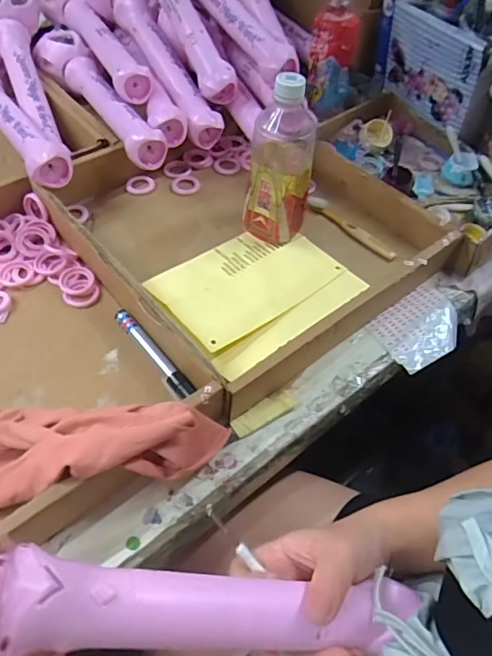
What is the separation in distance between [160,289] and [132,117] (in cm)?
23.5

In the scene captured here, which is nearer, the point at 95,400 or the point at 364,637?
the point at 364,637

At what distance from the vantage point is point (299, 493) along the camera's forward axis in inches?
20.87

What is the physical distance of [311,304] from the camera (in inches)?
21.64

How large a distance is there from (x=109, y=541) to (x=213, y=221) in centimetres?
38.1

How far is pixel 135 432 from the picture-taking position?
0.375 metres

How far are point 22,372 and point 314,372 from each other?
289 millimetres

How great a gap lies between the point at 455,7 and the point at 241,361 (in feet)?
1.726

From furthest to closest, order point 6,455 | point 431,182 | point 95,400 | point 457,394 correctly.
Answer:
point 457,394, point 431,182, point 95,400, point 6,455

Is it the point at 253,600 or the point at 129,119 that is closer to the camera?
the point at 253,600

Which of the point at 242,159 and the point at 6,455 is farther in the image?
the point at 242,159

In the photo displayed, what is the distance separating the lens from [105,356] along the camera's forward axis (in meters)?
0.493

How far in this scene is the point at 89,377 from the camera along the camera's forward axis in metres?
0.482

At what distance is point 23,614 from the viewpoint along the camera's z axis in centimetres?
22.6

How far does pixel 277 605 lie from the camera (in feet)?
0.964

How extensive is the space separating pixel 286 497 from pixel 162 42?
600 mm

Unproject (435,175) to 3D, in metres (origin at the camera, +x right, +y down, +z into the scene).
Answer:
(0.271, -0.217, 0.709)

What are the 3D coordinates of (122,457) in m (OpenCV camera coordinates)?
(-0.091, 0.096, 0.366)

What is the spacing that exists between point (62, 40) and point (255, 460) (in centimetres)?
64.9

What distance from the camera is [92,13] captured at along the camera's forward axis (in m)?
0.712

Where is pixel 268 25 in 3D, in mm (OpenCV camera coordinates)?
(31, -405, 664)

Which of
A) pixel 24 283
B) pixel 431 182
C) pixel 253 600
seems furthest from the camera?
pixel 431 182

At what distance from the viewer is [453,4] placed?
0.624m
